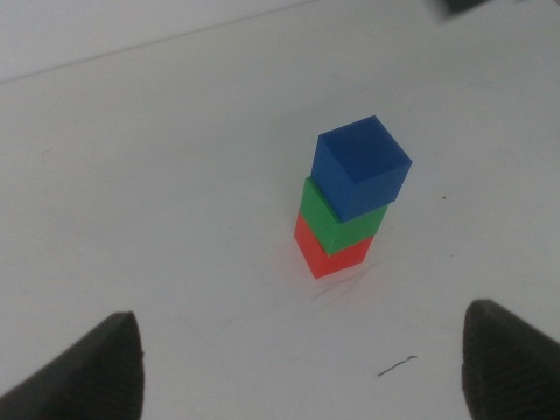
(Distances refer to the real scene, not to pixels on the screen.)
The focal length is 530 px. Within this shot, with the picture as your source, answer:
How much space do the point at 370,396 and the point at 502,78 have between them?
1.417 feet

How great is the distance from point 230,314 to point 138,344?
35.8cm

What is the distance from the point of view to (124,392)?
0.351ft

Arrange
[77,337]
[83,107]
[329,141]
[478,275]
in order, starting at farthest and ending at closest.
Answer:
[83,107] → [478,275] → [77,337] → [329,141]

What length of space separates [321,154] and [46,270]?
0.918ft

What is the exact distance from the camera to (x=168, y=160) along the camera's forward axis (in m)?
0.564

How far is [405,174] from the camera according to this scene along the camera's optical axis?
378 mm

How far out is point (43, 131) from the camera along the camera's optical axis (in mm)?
579

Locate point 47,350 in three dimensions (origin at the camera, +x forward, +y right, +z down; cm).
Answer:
(44.7, -19.3, 11.7)

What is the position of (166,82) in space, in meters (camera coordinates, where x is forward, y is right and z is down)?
(0.630, -0.134, -0.151)

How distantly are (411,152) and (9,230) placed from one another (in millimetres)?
415

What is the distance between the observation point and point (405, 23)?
0.705 meters

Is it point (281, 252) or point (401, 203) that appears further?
point (401, 203)

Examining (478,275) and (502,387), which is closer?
(502,387)

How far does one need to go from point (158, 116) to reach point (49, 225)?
169mm

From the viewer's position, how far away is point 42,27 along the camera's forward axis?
22.86 inches

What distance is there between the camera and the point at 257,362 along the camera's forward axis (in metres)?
0.446

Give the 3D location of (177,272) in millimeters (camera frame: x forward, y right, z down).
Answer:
(490, -94, 58)

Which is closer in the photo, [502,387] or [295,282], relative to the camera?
[502,387]

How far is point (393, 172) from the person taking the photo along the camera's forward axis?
1.203 ft

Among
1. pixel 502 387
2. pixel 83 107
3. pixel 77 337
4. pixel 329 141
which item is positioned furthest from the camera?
pixel 83 107

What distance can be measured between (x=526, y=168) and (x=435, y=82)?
15.4cm

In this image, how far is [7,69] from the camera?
0.603 metres
